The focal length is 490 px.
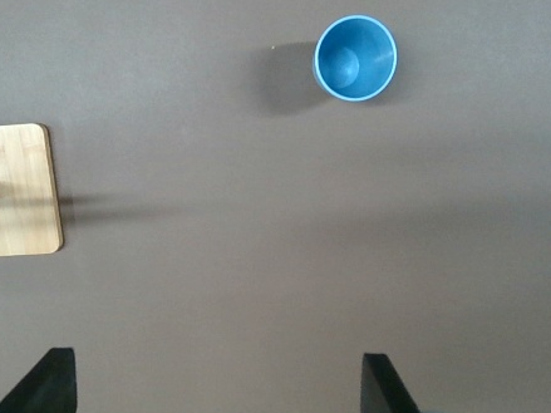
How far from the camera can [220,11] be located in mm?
549

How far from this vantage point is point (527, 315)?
636 mm

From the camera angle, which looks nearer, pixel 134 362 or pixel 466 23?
pixel 466 23

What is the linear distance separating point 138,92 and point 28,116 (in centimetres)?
13.8

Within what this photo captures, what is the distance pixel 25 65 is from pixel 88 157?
12.9 centimetres

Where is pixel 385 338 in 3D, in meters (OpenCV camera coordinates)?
(0.141, 0.169, 0.636)

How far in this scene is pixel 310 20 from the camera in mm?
555

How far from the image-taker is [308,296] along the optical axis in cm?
62.2

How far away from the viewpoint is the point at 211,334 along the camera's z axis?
2.062 ft

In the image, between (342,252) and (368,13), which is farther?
(342,252)

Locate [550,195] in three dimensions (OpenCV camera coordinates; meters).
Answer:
(0.334, -0.014, 0.606)

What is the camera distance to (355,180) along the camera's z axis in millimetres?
594

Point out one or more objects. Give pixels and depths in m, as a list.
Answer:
- cup [355,59]: 0.560 m

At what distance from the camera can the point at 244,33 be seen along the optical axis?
555 millimetres

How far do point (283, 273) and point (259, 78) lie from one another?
0.240m

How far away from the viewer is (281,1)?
550 mm

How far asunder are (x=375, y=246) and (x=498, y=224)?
6.02 inches

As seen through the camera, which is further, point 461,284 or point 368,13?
point 461,284
